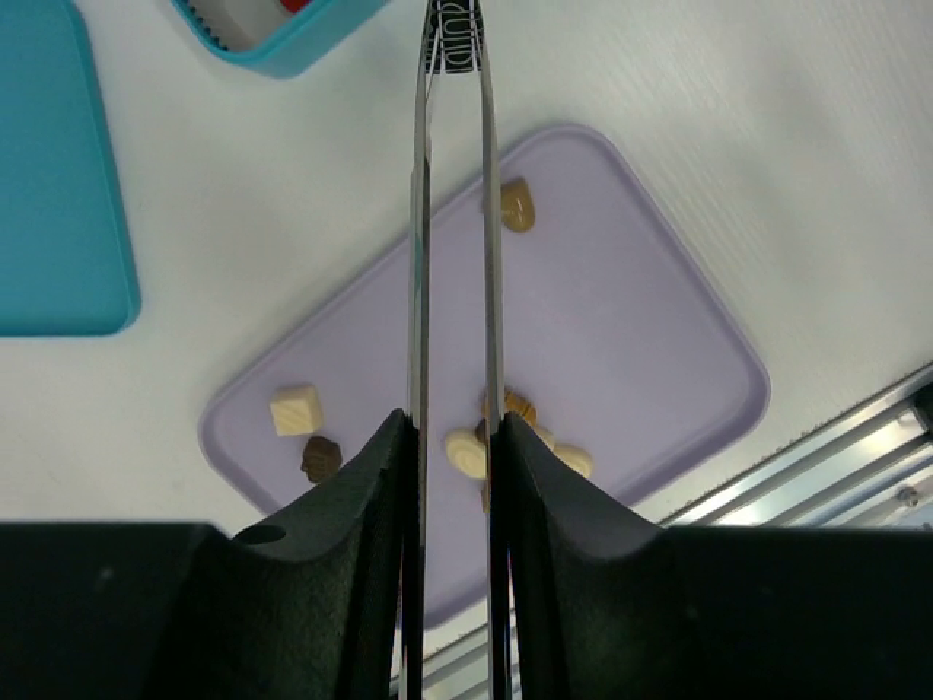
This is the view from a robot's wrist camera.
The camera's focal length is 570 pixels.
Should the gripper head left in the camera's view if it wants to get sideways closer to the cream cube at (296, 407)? Yes
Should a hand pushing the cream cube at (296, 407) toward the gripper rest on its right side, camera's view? No
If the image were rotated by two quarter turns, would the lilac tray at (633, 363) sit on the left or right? Left
